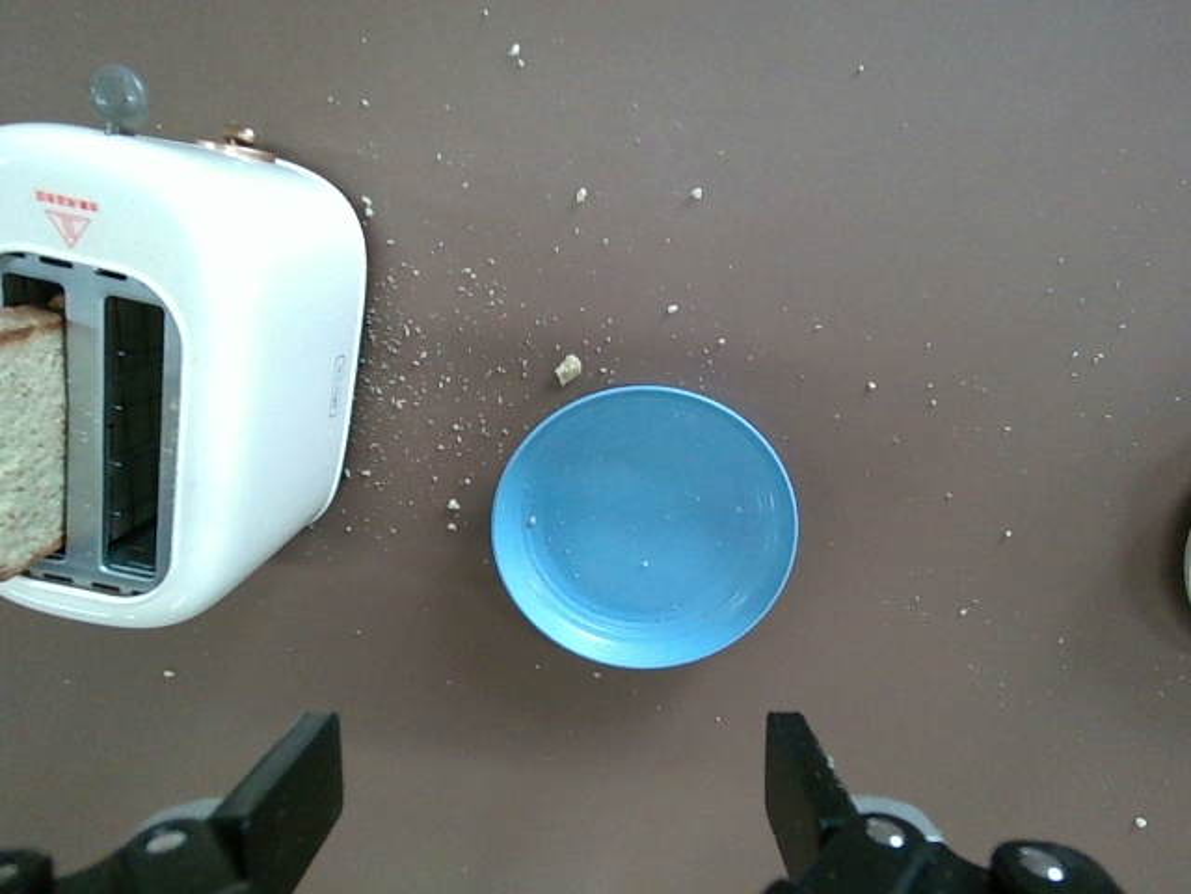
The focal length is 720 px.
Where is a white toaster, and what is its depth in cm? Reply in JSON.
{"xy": [205, 261], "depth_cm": 28.7}
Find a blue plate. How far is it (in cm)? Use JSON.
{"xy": [646, 511], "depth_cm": 47.9}
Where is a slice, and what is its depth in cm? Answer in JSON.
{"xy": [30, 330], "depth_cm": 28.4}
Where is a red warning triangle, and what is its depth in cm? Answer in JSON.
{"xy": [71, 224], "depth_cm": 28.1}
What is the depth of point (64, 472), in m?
0.320
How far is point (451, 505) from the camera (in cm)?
48.7
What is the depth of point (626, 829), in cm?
56.8
